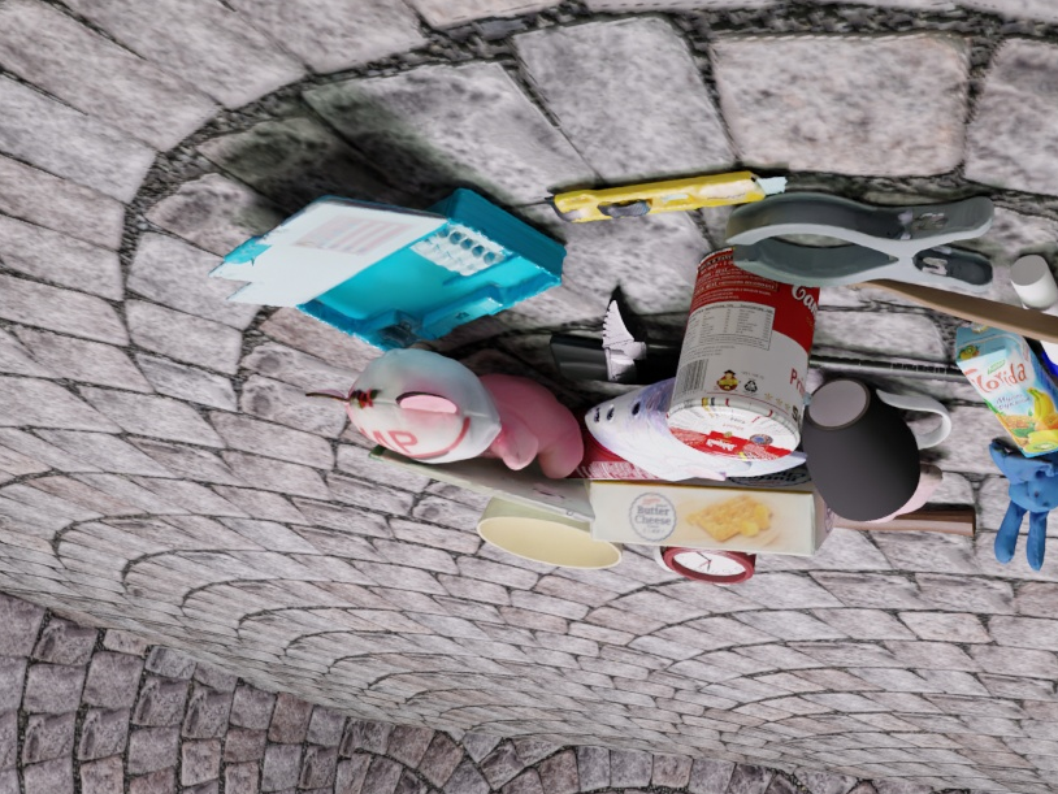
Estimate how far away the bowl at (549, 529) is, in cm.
122.4
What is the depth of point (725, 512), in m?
1.046
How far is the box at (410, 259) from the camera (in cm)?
82.9
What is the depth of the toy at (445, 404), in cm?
94.7
